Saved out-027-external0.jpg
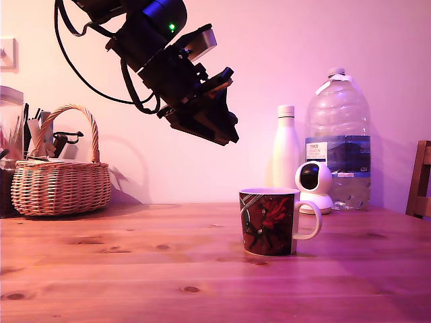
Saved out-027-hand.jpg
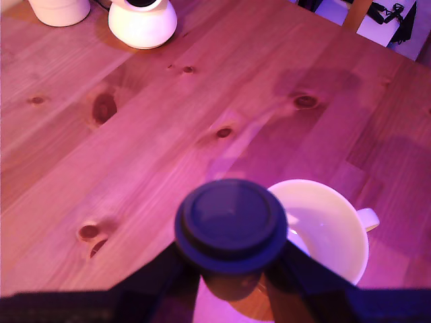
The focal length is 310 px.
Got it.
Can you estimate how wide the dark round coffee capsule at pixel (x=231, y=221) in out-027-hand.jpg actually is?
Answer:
~0.031 m
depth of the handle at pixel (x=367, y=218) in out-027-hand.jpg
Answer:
~0.225 m
